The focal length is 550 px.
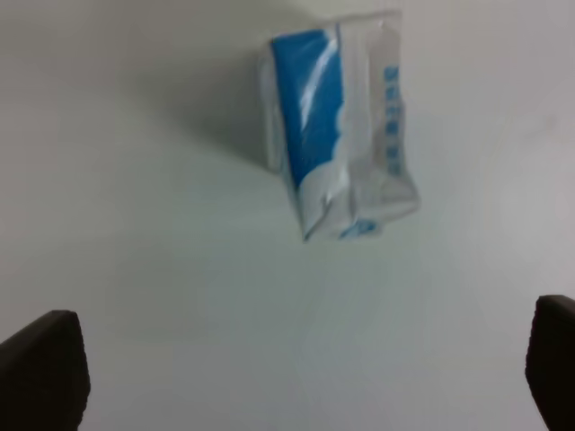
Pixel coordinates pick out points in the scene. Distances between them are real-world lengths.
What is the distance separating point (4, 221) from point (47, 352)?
0.183 meters

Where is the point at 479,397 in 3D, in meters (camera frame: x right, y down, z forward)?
(0.109, 0.104, 0.318)

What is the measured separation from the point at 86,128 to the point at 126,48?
4.1 cm

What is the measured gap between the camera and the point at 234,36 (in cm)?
25.5

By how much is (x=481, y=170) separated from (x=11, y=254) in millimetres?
237

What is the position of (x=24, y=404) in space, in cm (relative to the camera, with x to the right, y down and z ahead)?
(-4.6, 3.3, 9.6)

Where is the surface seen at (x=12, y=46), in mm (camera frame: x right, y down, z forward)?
(-122, -75, 243)

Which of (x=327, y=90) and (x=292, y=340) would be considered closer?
(x=327, y=90)

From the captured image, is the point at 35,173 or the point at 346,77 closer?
the point at 346,77

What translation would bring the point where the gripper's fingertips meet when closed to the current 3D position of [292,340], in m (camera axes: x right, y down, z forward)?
(-0.002, 0.039, 0.175)

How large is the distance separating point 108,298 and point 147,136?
84 millimetres

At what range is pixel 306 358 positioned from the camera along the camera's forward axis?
299mm

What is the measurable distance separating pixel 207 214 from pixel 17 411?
0.183 m

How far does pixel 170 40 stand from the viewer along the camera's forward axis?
0.825 ft

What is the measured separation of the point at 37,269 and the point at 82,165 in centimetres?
5.6

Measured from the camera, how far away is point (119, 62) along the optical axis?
0.823 ft

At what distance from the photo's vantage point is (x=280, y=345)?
29.5cm

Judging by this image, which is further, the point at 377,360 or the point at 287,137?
the point at 377,360

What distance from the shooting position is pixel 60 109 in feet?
0.827

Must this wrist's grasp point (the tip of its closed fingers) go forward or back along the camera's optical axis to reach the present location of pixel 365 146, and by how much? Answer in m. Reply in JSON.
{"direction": "forward", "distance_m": 0.049}

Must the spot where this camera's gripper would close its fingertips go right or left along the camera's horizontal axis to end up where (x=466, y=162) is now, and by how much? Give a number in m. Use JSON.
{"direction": "right", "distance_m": 0.087}

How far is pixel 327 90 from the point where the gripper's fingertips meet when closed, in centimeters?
7.5

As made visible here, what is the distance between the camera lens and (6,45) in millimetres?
243

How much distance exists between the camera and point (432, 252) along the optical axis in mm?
293

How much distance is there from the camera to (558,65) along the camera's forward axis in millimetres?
277
